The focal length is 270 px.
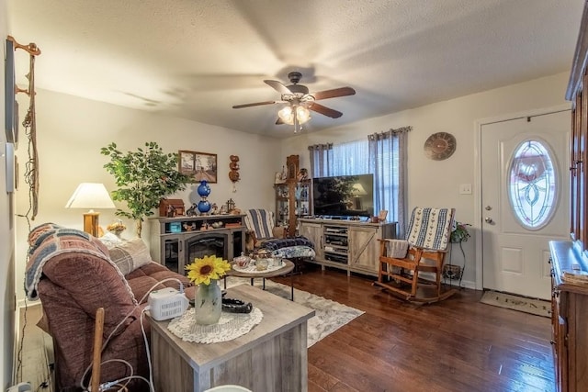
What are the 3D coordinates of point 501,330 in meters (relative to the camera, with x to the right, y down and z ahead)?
(1.77, 1.15, 2.34)

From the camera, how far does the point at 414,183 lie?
12.8ft

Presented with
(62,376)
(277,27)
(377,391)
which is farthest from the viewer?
(277,27)

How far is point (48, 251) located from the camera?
130cm

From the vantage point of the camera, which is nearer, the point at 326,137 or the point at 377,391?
the point at 377,391

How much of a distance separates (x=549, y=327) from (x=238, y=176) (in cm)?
436

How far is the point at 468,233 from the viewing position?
3.42 m

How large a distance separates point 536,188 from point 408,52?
2.11 meters

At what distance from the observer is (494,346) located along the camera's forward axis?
83.0 inches

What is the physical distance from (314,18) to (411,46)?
2.94ft

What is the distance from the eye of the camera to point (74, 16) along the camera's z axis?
186 centimetres

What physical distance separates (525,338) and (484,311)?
498mm

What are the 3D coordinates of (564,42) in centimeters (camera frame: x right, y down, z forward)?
(219, -124, 222)

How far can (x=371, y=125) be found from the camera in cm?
429

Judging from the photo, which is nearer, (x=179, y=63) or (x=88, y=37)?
(x=88, y=37)

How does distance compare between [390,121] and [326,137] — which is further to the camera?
[326,137]

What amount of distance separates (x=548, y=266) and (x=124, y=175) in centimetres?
489

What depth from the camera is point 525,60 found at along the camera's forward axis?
2518 millimetres

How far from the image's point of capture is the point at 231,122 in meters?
4.47

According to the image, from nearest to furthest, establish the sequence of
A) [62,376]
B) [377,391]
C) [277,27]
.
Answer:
[62,376] < [377,391] < [277,27]

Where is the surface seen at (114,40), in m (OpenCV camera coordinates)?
(-1.40, -1.21, 2.14)

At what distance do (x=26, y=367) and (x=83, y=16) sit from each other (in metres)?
2.40

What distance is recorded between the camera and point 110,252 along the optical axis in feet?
8.07
